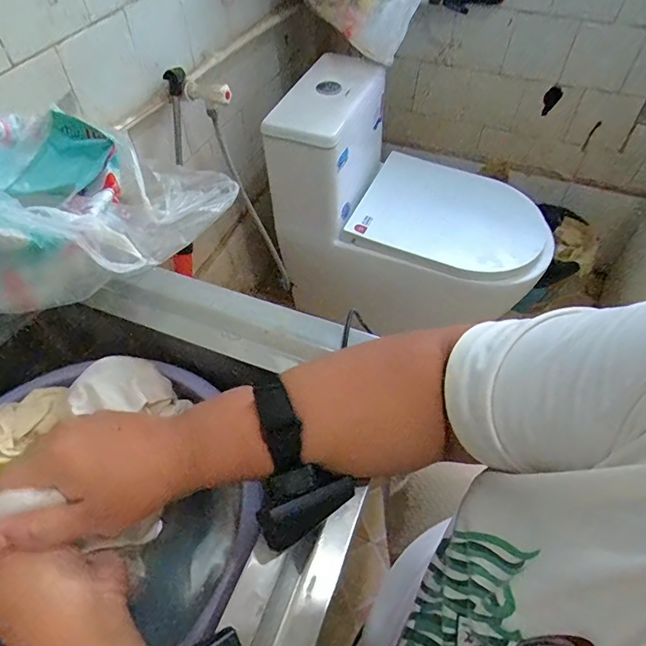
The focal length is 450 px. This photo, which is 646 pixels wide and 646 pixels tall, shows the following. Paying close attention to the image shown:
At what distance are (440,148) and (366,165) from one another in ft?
1.661

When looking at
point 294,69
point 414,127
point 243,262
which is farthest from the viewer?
point 414,127

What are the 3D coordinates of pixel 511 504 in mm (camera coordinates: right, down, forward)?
(127, 122, 302)

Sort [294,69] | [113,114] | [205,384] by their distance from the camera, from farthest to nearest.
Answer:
[294,69]
[113,114]
[205,384]

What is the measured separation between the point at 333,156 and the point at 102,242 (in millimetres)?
556

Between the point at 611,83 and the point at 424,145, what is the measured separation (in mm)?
536

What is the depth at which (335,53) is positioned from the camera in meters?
1.013

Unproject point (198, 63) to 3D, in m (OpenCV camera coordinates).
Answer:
(-0.239, -0.498, 0.860)

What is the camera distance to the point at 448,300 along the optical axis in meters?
1.100

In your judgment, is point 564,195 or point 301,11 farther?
point 564,195

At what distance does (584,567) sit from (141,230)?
0.500m

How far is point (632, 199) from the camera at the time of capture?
1.520 meters

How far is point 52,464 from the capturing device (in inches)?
10.44

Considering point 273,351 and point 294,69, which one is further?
point 294,69

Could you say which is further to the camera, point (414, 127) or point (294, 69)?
point (414, 127)

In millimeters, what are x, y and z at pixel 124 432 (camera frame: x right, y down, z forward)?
(-129, 71, 290)

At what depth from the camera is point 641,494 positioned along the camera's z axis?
8.16 inches

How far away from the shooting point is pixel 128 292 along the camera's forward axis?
1.601 ft

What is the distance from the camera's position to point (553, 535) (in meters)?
0.260

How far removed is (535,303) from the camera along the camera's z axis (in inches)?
58.33

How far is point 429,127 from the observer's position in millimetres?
1419

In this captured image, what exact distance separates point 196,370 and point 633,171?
5.133ft

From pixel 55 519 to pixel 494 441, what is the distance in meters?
0.281
